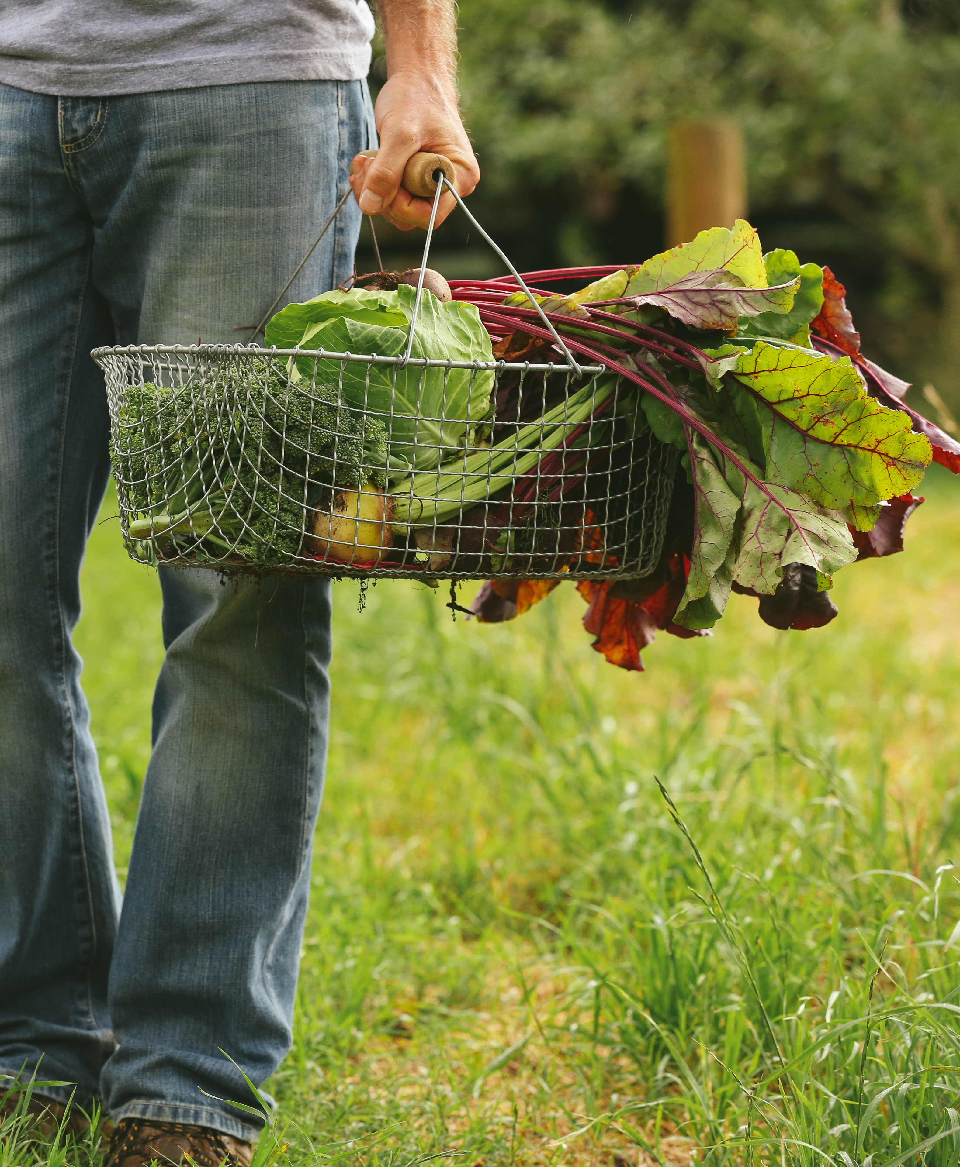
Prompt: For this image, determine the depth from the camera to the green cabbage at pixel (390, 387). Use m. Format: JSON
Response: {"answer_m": 1.40}

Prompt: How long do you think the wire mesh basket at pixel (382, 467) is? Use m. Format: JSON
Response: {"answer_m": 0.45}

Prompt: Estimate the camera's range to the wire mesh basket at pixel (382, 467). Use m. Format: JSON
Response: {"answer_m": 1.41}

